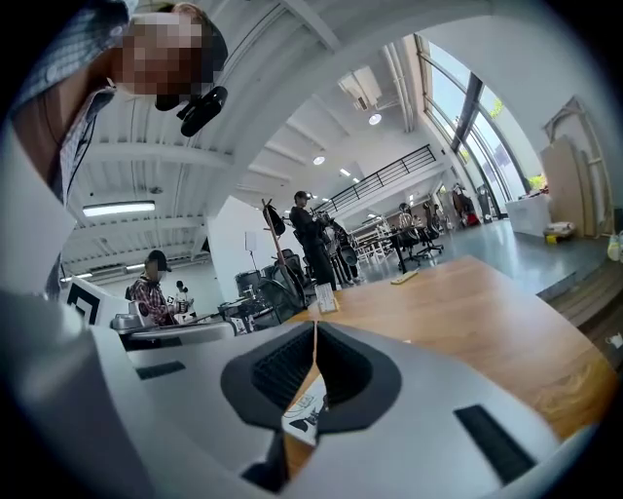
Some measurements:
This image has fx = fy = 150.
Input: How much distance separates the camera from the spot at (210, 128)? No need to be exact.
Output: 4 ft.
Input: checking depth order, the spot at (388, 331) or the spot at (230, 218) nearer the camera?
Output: The spot at (388, 331).
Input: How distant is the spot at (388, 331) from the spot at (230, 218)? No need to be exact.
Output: 13 ft.
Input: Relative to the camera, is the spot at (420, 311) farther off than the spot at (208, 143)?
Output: No.
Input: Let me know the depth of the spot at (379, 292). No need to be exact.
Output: 2 ft.
